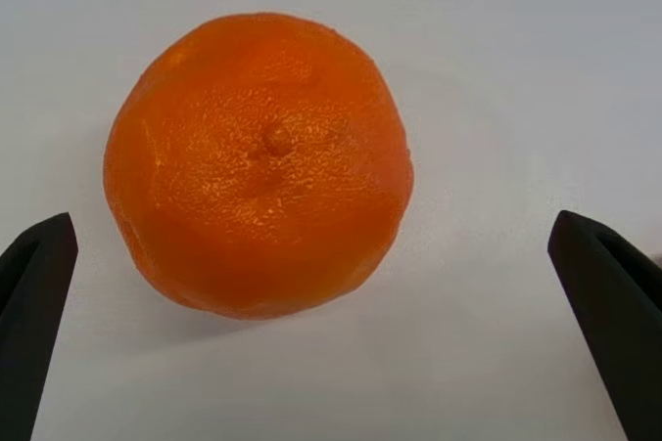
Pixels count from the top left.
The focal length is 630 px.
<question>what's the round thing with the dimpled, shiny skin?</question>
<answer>an orange or mandarin</answer>
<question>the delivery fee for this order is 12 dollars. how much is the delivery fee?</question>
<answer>the delivery fee is 12 dollars.</answer>
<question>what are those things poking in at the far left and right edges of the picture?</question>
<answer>they look like the dark fingers of the gripper.</answer>
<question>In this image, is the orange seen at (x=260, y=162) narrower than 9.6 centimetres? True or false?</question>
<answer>true</answer>
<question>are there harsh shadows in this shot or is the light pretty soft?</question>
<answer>pretty soft light</answer>
